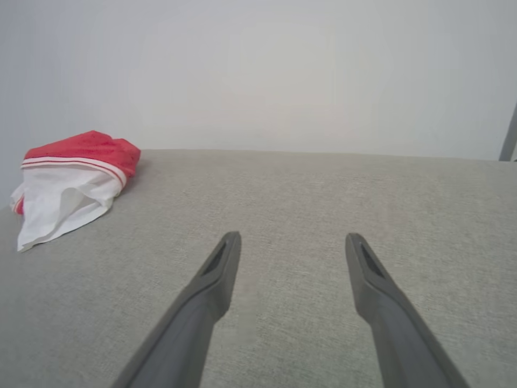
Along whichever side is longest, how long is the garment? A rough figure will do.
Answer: 207 mm
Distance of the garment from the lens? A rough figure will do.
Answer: 360 mm
